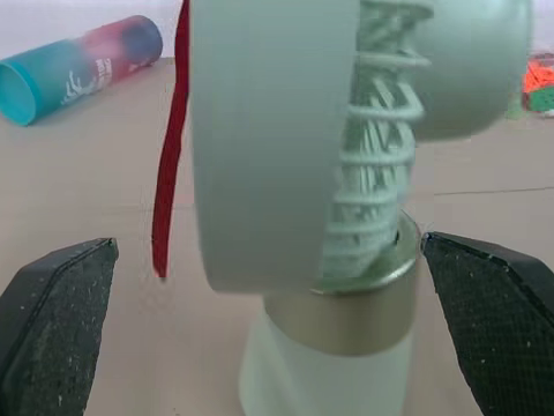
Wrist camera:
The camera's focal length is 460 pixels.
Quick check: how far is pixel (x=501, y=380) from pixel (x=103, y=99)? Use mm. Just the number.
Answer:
509
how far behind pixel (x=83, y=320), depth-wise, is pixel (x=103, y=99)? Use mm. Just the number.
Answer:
425
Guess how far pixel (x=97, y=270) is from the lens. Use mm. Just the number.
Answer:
87
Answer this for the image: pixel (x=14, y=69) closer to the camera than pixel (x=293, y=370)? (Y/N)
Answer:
N
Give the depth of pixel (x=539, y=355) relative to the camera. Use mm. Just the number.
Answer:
67
